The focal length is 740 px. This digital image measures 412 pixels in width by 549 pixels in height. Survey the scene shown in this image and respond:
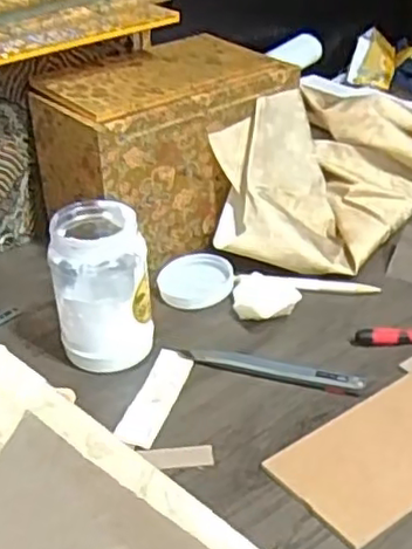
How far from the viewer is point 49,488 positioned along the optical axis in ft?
0.633

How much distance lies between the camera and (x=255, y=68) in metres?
0.742

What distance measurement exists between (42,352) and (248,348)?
0.588ft

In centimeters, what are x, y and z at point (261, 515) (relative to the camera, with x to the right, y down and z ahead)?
(3.7, 16.1, 48.6)

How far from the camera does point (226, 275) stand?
0.710 m

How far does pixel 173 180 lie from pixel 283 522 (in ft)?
1.146

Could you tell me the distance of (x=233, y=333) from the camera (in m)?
0.662

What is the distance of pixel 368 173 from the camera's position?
819 millimetres

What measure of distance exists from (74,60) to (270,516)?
1.565 ft

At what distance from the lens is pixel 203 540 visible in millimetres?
222

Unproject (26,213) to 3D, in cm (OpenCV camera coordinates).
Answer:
(-18.9, -6.3, 77.0)

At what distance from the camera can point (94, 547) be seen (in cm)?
19.6

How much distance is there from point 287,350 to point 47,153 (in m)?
0.304

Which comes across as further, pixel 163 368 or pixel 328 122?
pixel 328 122

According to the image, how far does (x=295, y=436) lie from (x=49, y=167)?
369 millimetres

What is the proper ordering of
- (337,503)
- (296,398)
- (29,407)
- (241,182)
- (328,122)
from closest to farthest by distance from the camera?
(29,407), (337,503), (296,398), (241,182), (328,122)

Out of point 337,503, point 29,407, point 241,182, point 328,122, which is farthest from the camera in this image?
point 328,122

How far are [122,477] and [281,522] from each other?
30.1cm

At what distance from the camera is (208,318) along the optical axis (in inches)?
26.56

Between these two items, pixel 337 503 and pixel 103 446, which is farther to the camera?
pixel 337 503

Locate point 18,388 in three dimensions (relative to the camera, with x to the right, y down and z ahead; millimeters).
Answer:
(-51, 31, 195)

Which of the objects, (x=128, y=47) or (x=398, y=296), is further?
(x=128, y=47)

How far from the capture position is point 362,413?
0.555 metres
